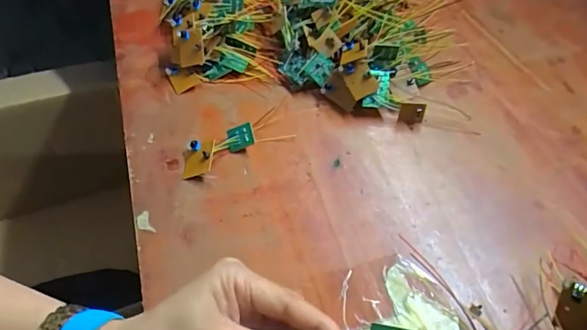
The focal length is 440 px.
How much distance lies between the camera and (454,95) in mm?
545

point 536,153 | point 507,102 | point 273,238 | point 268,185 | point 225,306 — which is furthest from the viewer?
point 507,102

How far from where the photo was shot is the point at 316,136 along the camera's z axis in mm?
476

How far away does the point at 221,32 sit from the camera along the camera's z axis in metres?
0.541

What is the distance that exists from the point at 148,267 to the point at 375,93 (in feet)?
0.997

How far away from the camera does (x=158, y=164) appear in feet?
1.444

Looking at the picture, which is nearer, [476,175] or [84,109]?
[476,175]

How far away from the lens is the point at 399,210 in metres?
0.416

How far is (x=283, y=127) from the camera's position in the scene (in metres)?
0.476

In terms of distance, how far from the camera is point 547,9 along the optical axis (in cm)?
73.8

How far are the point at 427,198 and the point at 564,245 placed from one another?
0.410 ft

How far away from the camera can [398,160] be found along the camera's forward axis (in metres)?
0.459

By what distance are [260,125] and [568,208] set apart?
32.0 centimetres

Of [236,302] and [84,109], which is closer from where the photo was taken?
[236,302]

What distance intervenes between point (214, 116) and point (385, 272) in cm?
25.3

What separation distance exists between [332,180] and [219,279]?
210 mm

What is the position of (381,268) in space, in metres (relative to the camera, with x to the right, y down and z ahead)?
(0.075, 0.088, 0.371)

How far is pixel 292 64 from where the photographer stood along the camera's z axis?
1.755 feet

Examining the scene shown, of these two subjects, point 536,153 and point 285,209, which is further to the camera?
point 536,153

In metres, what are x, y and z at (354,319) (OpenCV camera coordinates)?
(0.048, 0.121, 0.343)

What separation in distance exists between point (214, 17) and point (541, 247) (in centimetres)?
45.7

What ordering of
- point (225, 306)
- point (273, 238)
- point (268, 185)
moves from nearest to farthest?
point (225, 306) → point (273, 238) → point (268, 185)

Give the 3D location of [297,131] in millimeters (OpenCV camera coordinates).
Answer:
(4, -37, 476)
